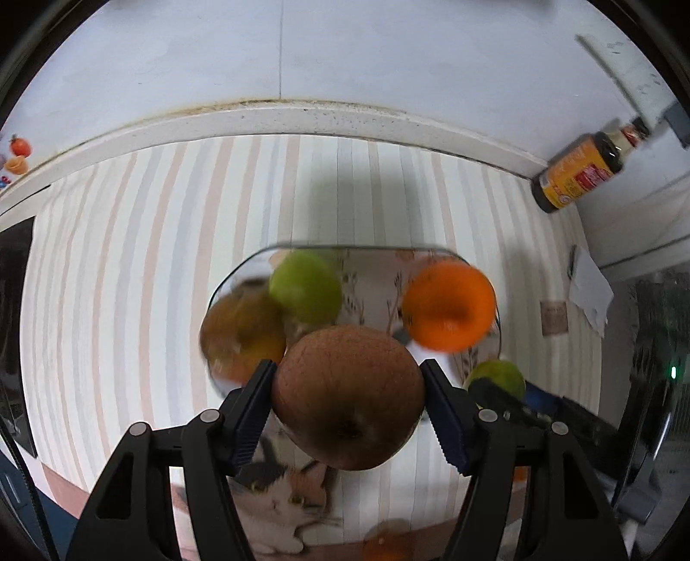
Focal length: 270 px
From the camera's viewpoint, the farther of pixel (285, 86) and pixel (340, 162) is pixel (340, 162).
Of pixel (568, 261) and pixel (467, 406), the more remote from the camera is pixel (568, 261).
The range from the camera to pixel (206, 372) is 210 mm.
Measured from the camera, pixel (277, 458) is 205 mm away.
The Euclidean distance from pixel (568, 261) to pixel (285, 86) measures 469 mm.
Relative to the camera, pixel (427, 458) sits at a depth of 228 mm.
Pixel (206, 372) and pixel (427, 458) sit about 234 mm from each other.
